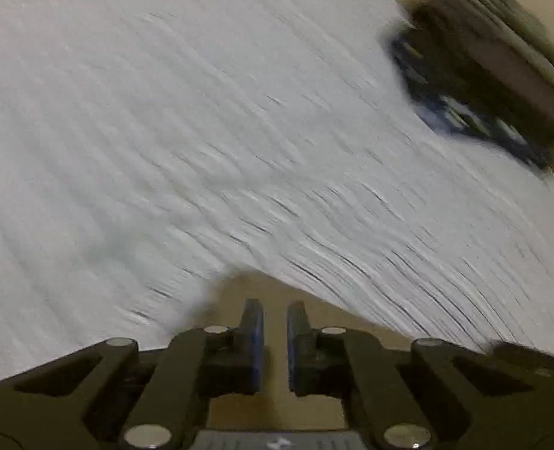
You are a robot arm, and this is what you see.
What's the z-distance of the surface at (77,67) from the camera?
~0.289 m
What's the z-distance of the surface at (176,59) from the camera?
~0.351 m
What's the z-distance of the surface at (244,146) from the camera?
~0.331 m
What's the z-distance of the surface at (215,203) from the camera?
~0.285 m
